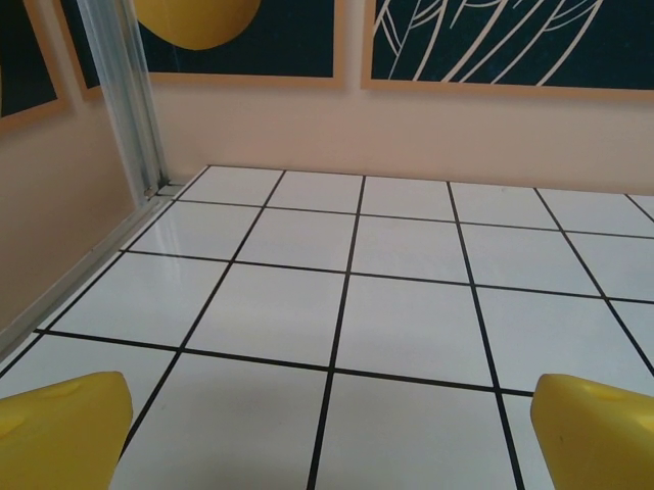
Which one is more distant from the lens: the metal post near (x=128, y=102) or pixel (x=644, y=306)? Reply in plain English.
In this photo, of the metal post near (x=128, y=102) and pixel (x=644, y=306), the more distant one is the metal post near (x=128, y=102).

Would you say pixel (x=475, y=35) or pixel (x=390, y=143) is farther from the camera? Reply in plain English.
Of pixel (x=475, y=35) and pixel (x=390, y=143), the more distant from the viewpoint is pixel (x=390, y=143).

depth from camera for pixel (x=343, y=212)
A rough figure will do. Reply in plain English.
The depth of pixel (x=343, y=212) is 0.42 metres.

What's the depth of pixel (x=228, y=213) in this frame? A rough figure will do. Reply in plain English.
Looking through the camera, pixel (x=228, y=213) is about 0.42 metres away.

Measure pixel (x=644, y=306) to the metal post near (x=128, y=102), straight line. A rough figure will do. Reply in plain English.
Pixel (x=644, y=306) and the metal post near (x=128, y=102) are 0.54 metres apart.

